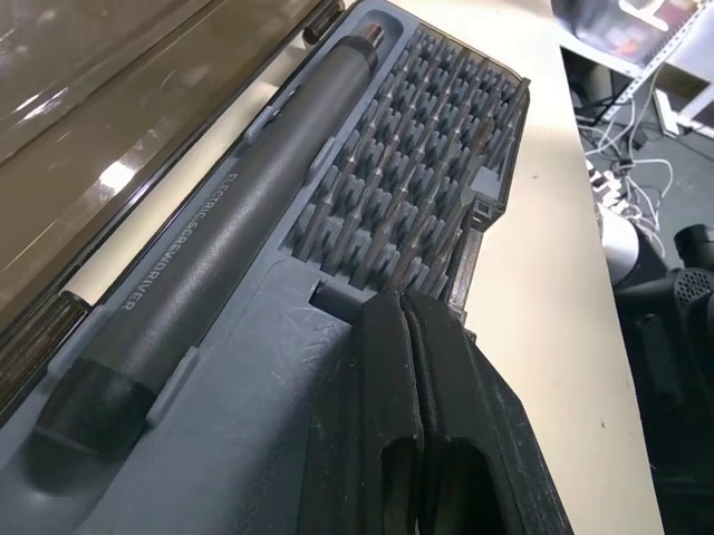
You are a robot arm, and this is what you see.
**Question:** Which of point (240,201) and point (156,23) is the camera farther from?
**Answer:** Point (156,23) is the farther one.

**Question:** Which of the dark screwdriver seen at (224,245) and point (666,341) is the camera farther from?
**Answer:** Point (666,341) is the farther one.

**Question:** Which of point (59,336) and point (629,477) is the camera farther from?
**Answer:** Point (629,477) is the farther one.

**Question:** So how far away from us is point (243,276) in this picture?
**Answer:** The depth is 10.0 centimetres.

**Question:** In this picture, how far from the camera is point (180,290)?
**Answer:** Depth: 8.7 centimetres.

